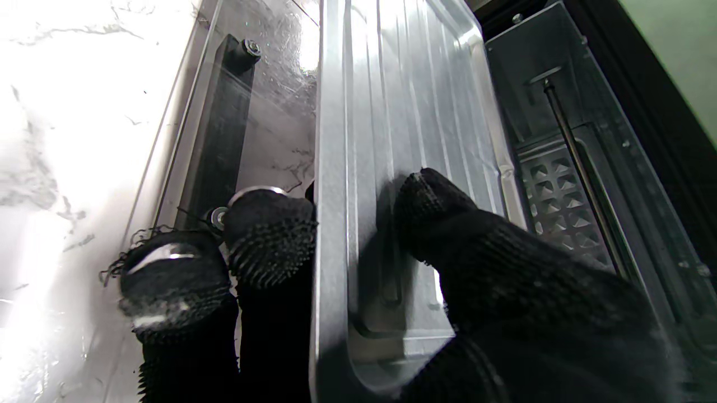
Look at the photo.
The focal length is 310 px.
Q1. As seen in the photo, which lies farther from the camera: the surface at (412, 203) or the surface at (470, 288)? Use a full sentence.
A1. Of the surface at (412, 203) and the surface at (470, 288), the more remote from the camera is the surface at (412, 203).

Q2. As seen in the photo, which lies farther from the camera: the surface at (178, 18) or the surface at (213, 220)? Use a full sentence.
A2. Of the surface at (178, 18) and the surface at (213, 220), the more remote from the camera is the surface at (178, 18).

Q3. As seen in the photo, which lies farther from the camera: the surface at (247, 182) or the surface at (462, 272)? Use a full sentence.
A3. Of the surface at (247, 182) and the surface at (462, 272), the more remote from the camera is the surface at (247, 182).

Q4. Estimate the distance between the camera and the surface at (201, 34). Roughly is fine. Use a full sentence.
A4. From the lens, the surface at (201, 34) is about 7in away.

